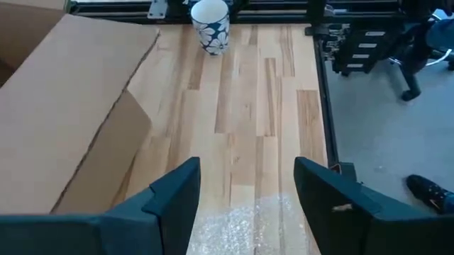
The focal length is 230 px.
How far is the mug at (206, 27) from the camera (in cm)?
50.7
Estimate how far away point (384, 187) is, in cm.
114.4
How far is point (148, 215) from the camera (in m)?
0.057
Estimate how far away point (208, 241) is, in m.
0.397
